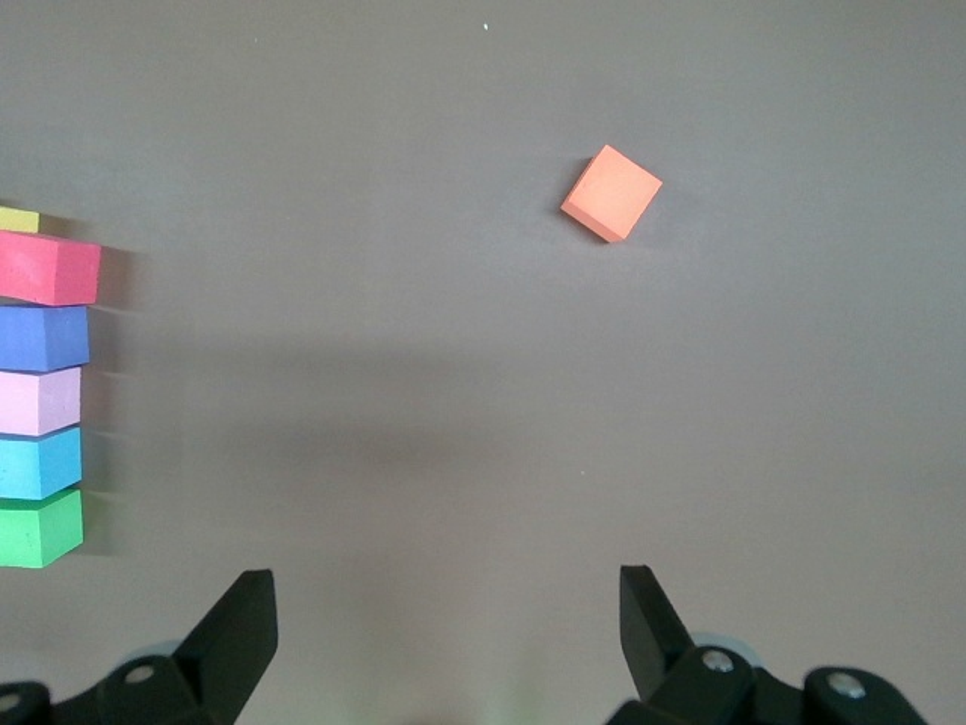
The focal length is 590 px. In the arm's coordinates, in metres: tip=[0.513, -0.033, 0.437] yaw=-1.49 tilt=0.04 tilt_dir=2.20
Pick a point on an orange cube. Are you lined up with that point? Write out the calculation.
Orange cube: pixel (615, 189)
Where the gripper would land: (487, 363)
Gap right in the image ≈ 0.115 m
Gap up in the image ≈ 0.162 m
Image right, in the arm's axes = (cos(yaw), sin(yaw)) = (cos(-1.49), sin(-1.49)) = (0.081, -0.997)
Image up, in the arm's axes = (-sin(yaw), cos(yaw)) = (0.997, 0.081)
Move = gap right * image right + gap up * image up = 0.115 * (0.081, -0.997) + 0.162 * (0.997, 0.081) = (0.171, -0.102) m
Target = tip + move = (0.513, -0.033) + (0.171, -0.102) = (0.684, -0.135) m
Length of the move = sqrt(0.171^2 + (-0.102)^2) = 0.199 m
Lined up (within 0.02 m)? 0.199 >= 0.02, so no
